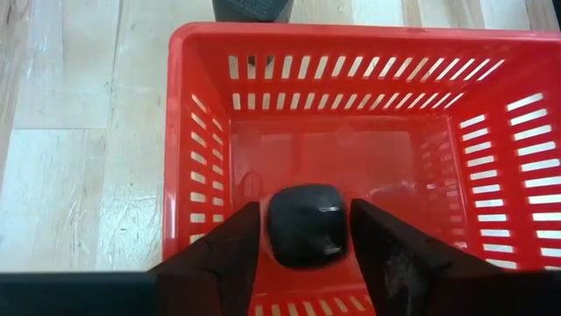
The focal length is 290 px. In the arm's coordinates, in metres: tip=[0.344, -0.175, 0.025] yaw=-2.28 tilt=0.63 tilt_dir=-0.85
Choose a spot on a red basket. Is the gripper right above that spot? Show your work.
Red basket: pixel (210, 132)
Spot straight below the gripper: (308, 210)
Gap right in the image ~ -0.039 m
Gap up in the image ~ 0.032 m
Image right, in the arm's axes = (cos(yaw), sin(yaw)) = (cos(-2.28), sin(-2.28)) = (-0.651, -0.759)
Image up, in the arm's axes = (-sin(yaw), cos(yaw)) = (0.759, -0.651)
Move = gap right * image right + gap up * image up = -0.039 * (-0.651, -0.759) + 0.032 * (0.759, -0.651) = (0.050, 0.009) m
Goal = tip + move = (0.344, -0.175) + (0.050, 0.009) = (0.394, -0.166) m
Distance to move = sqrt(0.050**2 + 0.009**2) = 0.051 m
Lined up (within 0.02 m)? 0.051 >= 0.02, so no
